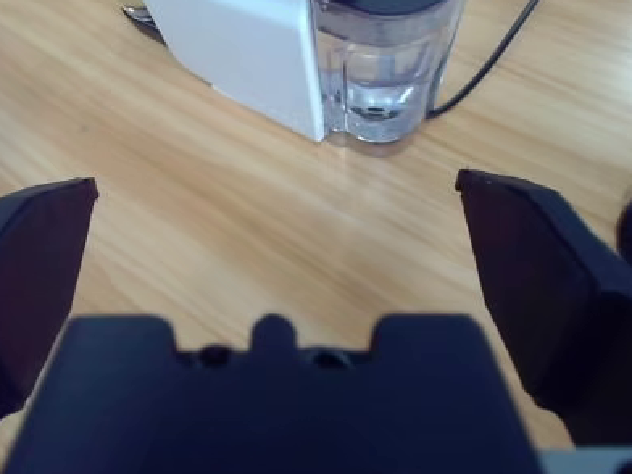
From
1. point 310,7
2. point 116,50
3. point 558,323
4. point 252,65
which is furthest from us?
point 116,50

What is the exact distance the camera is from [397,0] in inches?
9.77

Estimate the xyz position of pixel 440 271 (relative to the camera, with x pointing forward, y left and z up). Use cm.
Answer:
(37.1, -9.3, -2.6)

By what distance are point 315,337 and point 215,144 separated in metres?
0.192

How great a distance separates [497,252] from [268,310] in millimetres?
280

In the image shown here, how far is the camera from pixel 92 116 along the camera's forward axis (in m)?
0.444

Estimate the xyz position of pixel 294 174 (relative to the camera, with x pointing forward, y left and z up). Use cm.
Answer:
(40.6, 1.9, 5.3)

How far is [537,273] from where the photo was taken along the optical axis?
0.092m

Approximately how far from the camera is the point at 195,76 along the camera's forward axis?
0.448 meters

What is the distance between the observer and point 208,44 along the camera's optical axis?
1.212 ft

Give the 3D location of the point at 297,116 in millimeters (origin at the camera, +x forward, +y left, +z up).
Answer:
(387, 15, 99)

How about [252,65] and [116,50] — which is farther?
[116,50]

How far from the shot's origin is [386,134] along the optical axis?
0.374 metres

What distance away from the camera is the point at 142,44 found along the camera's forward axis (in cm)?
46.7

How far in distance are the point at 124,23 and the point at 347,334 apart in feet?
1.277

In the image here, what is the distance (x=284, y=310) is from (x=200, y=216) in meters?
0.108

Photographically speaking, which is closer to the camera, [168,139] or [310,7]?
[310,7]

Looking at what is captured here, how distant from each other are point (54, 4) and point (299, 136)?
0.334 metres

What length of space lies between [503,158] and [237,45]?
0.228 meters

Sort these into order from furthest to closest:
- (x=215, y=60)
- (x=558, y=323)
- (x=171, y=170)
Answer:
(x=171, y=170), (x=215, y=60), (x=558, y=323)

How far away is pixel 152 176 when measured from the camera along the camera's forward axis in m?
0.417

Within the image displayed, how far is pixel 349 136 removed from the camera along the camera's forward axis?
38.9 cm
